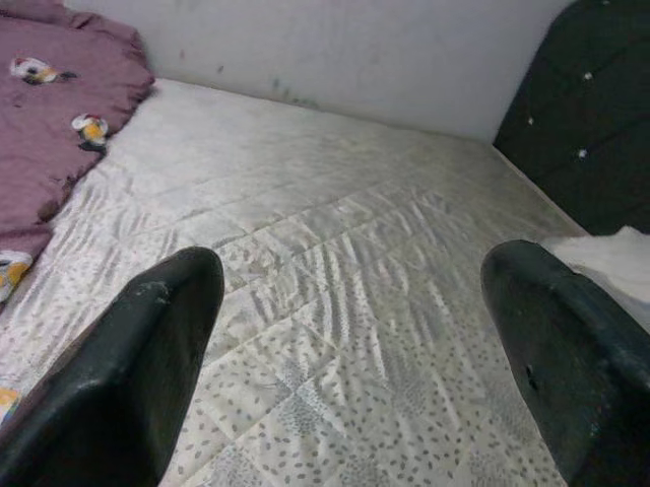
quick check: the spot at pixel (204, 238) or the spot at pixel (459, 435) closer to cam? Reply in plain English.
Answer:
The spot at pixel (459, 435) is closer to the camera.
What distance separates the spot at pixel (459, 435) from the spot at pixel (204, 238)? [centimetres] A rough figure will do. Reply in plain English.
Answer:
Looks like 48 cm.
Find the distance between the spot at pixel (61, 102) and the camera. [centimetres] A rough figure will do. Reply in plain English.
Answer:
89 cm or so.
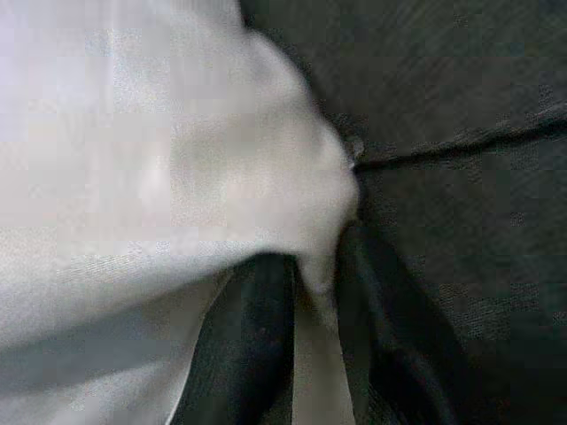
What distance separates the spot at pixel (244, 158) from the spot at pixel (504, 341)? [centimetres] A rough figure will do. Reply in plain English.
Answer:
Looks like 8 cm.
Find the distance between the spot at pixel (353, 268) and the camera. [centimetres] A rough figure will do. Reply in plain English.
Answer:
7 cm or so.
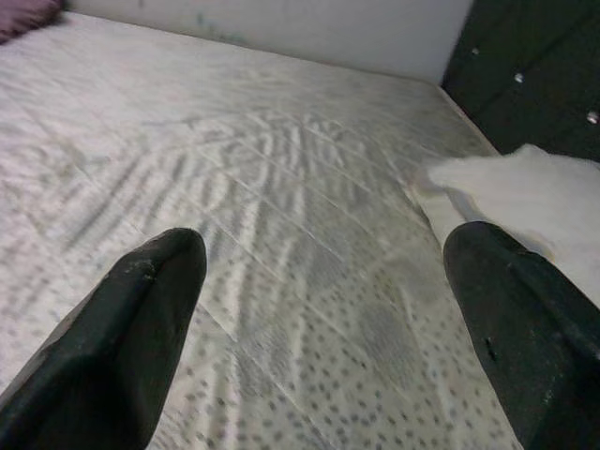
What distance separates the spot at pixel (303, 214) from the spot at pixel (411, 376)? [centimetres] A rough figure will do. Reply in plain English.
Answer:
Looks like 27 cm.
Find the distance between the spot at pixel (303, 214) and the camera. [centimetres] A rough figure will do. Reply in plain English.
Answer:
58 cm or so.
